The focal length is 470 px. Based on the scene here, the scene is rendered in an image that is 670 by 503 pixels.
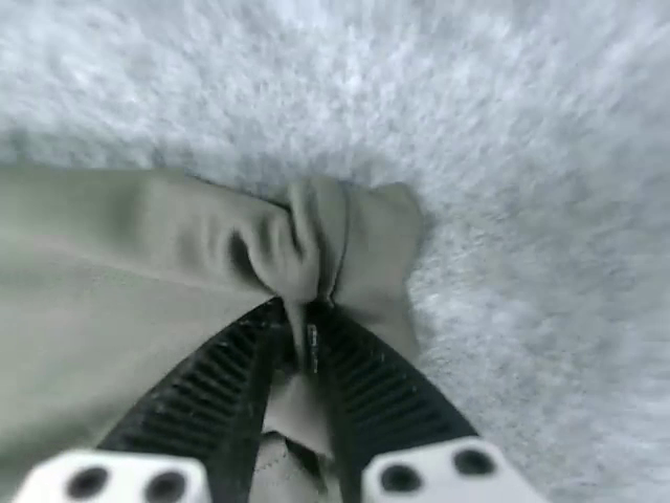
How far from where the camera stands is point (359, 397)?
3.74 inches

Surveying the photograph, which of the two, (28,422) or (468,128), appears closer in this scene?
(468,128)

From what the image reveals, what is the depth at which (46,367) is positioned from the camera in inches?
5.28

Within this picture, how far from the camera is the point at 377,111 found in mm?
103

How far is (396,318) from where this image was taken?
0.420ft

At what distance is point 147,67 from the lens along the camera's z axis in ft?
0.334

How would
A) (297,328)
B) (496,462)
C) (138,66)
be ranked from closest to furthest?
(496,462) < (138,66) < (297,328)

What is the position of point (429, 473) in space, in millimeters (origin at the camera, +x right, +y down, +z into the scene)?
(16, 35, 74)

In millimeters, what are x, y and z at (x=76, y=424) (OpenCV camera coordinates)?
(-75, 54, 142)

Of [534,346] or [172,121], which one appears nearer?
[172,121]

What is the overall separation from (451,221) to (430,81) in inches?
1.35

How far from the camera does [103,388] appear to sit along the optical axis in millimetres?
136

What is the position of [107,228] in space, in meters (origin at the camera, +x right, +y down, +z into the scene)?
(-0.051, -0.003, 0.109)

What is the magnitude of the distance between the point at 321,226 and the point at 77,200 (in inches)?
2.19

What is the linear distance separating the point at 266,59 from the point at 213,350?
0.208ft

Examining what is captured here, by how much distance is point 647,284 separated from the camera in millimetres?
122

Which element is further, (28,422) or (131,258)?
(28,422)

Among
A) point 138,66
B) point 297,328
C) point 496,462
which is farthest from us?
point 297,328

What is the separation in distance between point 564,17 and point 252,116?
0.213ft

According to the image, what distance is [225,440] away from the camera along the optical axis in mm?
84

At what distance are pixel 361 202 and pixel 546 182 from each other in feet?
0.139

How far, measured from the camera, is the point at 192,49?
0.325ft
